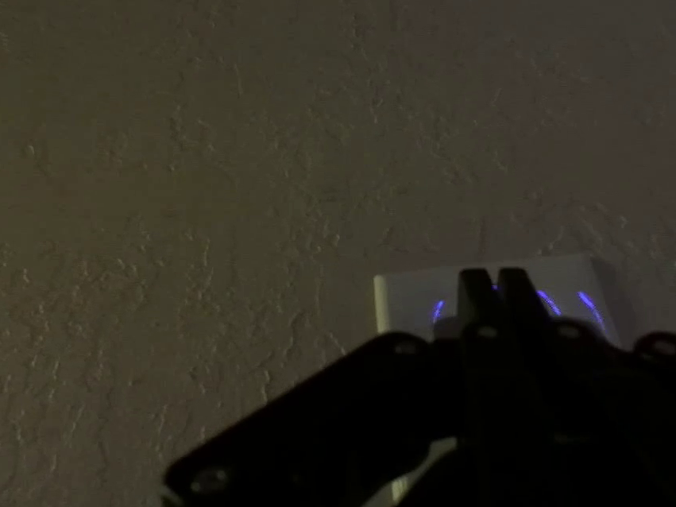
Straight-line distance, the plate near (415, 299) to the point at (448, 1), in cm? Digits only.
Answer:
19.2
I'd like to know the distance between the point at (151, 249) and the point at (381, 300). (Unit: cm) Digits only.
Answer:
9.6
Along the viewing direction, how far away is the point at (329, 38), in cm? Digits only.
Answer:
30.8
